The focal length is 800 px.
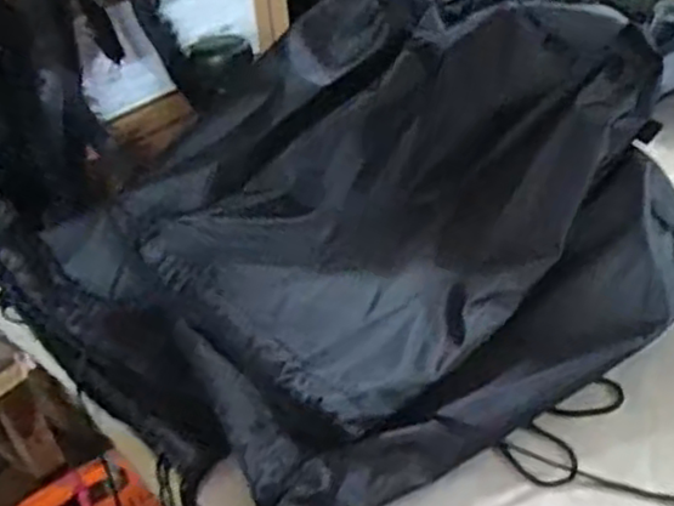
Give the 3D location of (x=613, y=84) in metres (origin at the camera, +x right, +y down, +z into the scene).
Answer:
(0.224, -0.136, 0.622)

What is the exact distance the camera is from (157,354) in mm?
611

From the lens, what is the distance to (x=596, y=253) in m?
0.596

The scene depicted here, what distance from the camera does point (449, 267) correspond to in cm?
64.3

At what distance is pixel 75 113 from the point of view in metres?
0.693

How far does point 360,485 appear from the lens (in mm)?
513

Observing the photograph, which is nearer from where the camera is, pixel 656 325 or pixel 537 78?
pixel 656 325

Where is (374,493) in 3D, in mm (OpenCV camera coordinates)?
(25, 154, 515)

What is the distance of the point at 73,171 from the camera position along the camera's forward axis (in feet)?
2.328

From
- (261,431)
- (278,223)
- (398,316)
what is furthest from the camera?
(278,223)

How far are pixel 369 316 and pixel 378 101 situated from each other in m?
0.196

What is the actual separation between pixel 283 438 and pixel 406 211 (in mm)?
229

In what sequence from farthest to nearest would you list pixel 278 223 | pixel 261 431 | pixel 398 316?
pixel 278 223 > pixel 398 316 > pixel 261 431

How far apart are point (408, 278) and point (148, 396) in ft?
0.709

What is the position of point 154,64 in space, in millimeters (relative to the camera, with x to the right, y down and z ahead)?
(-167, -175, 763)

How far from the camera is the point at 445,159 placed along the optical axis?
0.668 meters

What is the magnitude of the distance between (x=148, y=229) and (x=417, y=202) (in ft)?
0.713

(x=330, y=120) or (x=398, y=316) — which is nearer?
(x=398, y=316)

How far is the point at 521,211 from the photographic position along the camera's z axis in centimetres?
63.6

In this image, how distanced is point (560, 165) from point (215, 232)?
11.25 inches

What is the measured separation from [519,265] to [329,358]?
166 mm

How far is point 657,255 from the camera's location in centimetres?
57.9
